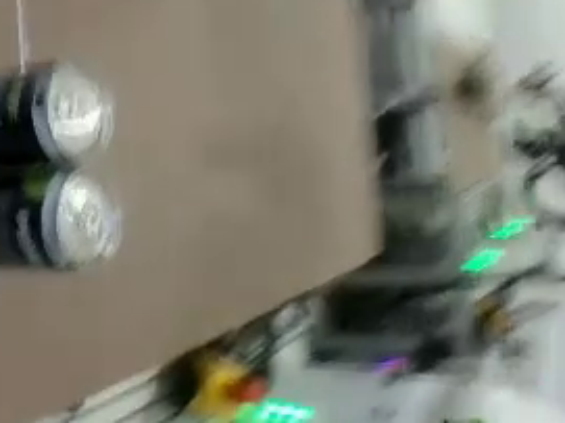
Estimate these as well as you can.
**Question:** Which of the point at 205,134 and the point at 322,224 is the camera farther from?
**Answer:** point at 322,224

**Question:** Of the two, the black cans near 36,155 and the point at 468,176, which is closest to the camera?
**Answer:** black cans near 36,155

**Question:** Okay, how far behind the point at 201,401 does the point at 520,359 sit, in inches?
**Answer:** 80.1

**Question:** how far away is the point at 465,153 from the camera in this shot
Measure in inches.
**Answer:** 114.2

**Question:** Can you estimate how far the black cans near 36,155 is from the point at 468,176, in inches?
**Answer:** 105.9

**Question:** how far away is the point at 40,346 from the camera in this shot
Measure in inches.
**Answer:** 21.6

